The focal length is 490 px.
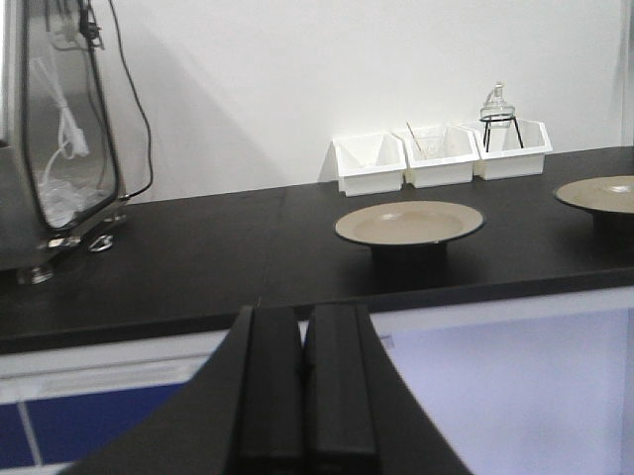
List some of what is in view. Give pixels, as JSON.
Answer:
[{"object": "glass-sided case", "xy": [54, 130]}]

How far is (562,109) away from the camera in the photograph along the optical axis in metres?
1.294

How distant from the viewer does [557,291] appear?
0.624m

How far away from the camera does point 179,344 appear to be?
2.159 feet

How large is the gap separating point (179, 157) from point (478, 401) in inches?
37.70

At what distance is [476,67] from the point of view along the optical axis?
127.1cm

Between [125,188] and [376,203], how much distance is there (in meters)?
0.633

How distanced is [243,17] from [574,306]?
1006mm

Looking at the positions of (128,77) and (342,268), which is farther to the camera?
(128,77)

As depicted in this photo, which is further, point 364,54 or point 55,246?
point 364,54

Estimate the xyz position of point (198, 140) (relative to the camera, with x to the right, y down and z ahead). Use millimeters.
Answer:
(-288, -207, 1330)

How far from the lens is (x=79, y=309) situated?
2.326ft

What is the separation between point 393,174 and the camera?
1126 millimetres

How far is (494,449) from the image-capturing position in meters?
1.126

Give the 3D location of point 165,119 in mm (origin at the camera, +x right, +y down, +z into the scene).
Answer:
(-372, -261, 1317)

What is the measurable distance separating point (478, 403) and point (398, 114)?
73.1 centimetres

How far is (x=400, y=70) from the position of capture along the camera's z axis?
4.186 feet

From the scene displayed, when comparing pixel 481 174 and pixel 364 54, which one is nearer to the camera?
pixel 481 174
